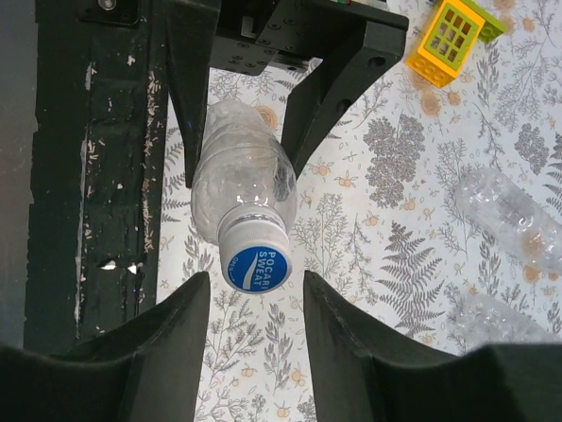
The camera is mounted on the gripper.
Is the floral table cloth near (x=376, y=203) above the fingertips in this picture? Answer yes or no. Yes.
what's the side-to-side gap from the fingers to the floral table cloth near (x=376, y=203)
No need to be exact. Right 153 millimetres.
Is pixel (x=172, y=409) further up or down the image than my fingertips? Down.
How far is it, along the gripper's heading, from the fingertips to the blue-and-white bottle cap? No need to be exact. 7 millimetres.
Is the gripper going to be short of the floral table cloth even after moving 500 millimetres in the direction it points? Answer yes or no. No.
